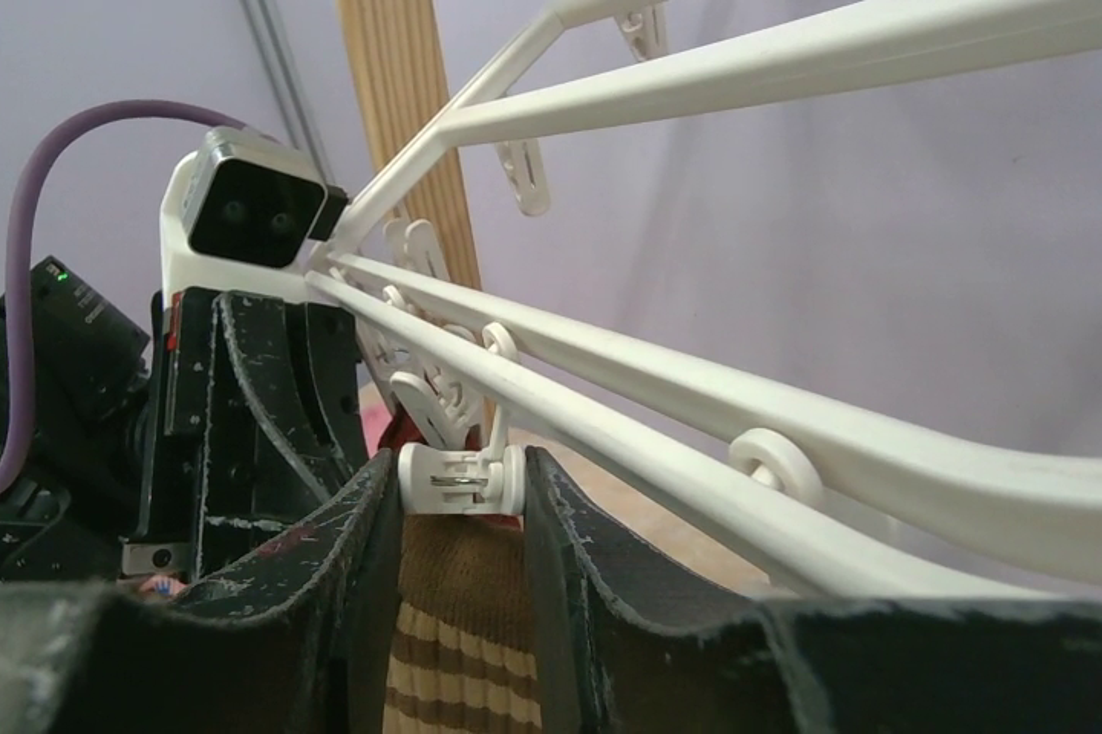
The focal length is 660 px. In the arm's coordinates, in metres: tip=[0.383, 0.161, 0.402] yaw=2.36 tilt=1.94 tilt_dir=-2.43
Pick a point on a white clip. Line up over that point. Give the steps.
White clip: pixel (456, 482)
Where the gripper would land: (470, 485)
Offset right in the picture ≈ -0.003 m
Offset up in the picture ≈ 0.001 m
Picture right, in the arm's axes = (cos(yaw), sin(yaw)) = (cos(2.36), sin(2.36)) = (-0.710, 0.704)
Picture up, in the arm's axes = (-sin(yaw), cos(yaw)) = (-0.704, -0.710)
Move = offset right × picture right + offset up × picture up = -0.003 × (-0.710, 0.704) + 0.001 × (-0.704, -0.710) = (0.001, -0.003) m
New position = tip + move = (0.383, 0.161) + (0.001, -0.003) = (0.384, 0.158) m
Distance to move = √(0.001² + (-0.003)²) = 0.003 m
Lined up to begin with (within 0.02 m)? 0.003 < 0.02, so yes
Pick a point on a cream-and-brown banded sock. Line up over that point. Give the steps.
Cream-and-brown banded sock: pixel (461, 665)
Where the gripper would land: (470, 485)
Offset right in the picture ≈ -0.012 m
Offset up in the picture ≈ -0.009 m
Picture right, in the arm's axes = (cos(yaw), sin(yaw)) = (cos(2.36), sin(2.36)) = (-0.710, 0.704)
Picture up, in the arm's axes = (-sin(yaw), cos(yaw)) = (-0.704, -0.710)
Move = offset right × picture right + offset up × picture up = -0.012 × (-0.710, 0.704) + (-0.009) × (-0.704, -0.710) = (0.015, -0.002) m
New position = tip + move = (0.383, 0.161) + (0.015, -0.002) = (0.398, 0.159) m
Distance to move = √(0.015² + (-0.002)²) = 0.015 m
Lined up to begin with (within 0.02 m)? 0.015 < 0.02, so yes
